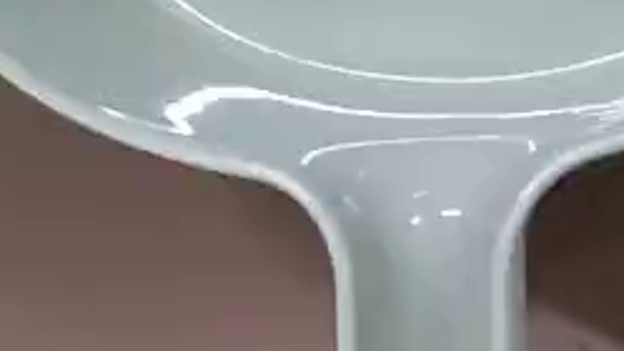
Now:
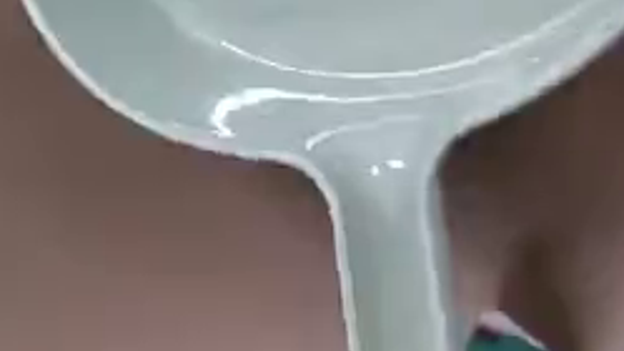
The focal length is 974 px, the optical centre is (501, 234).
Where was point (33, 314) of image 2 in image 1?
out of view
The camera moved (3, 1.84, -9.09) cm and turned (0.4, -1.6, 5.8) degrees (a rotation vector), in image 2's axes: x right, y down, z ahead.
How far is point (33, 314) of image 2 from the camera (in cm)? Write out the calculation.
Match in image 1: out of view, so can't triangulate
Depth ≈ 37.5 cm
